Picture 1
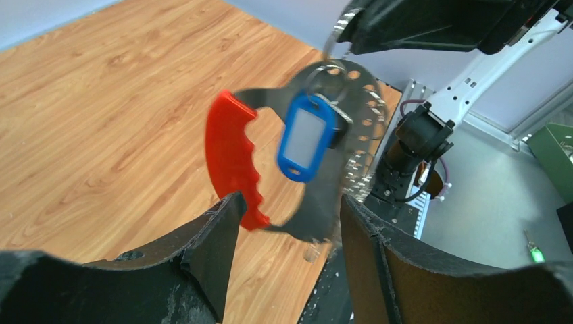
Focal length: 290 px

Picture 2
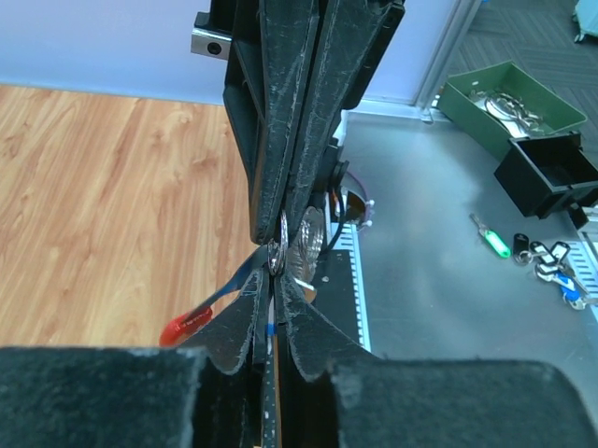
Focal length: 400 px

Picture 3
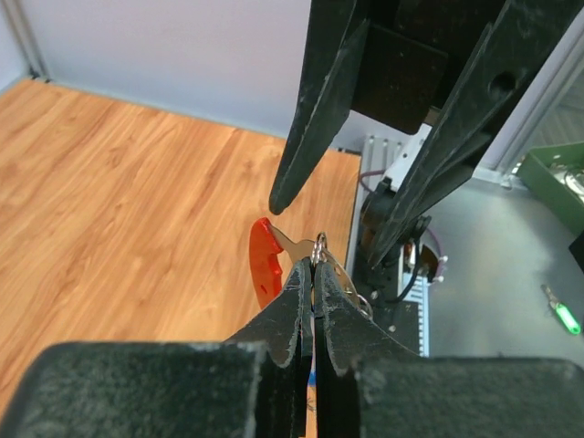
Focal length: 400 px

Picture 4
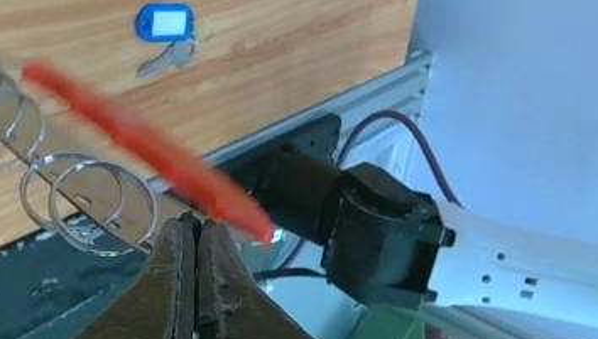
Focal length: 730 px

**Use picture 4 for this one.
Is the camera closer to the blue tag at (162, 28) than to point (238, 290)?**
no

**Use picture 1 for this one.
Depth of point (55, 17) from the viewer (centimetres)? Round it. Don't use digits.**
sixty-one centimetres

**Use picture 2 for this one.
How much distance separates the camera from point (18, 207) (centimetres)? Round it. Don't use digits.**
fifty-six centimetres

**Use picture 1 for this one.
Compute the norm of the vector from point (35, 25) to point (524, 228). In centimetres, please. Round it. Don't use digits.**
one hundred six centimetres

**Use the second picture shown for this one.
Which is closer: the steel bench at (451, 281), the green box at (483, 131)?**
the steel bench

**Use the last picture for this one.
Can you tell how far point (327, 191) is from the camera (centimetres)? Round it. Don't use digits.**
fifty-five centimetres

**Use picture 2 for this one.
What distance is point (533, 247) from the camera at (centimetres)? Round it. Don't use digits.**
sixty-five centimetres

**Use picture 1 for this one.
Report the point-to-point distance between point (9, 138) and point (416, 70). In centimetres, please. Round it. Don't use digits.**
eighty-five centimetres

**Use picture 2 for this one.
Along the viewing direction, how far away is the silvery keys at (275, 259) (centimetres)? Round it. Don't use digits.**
thirteen centimetres

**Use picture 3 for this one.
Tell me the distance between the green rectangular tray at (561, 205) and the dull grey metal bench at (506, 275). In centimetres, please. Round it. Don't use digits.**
twenty-one centimetres

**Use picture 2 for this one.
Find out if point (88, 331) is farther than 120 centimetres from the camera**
no

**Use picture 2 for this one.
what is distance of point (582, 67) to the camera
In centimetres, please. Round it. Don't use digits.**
two hundred eighty-four centimetres

